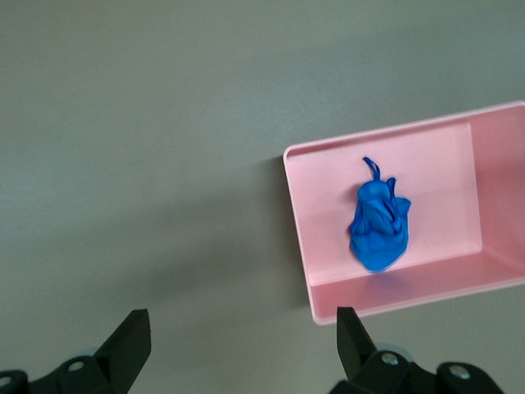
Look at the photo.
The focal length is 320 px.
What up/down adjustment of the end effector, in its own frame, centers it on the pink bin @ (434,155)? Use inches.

up 3.4

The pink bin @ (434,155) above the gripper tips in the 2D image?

yes

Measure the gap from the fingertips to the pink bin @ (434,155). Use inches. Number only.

17.3

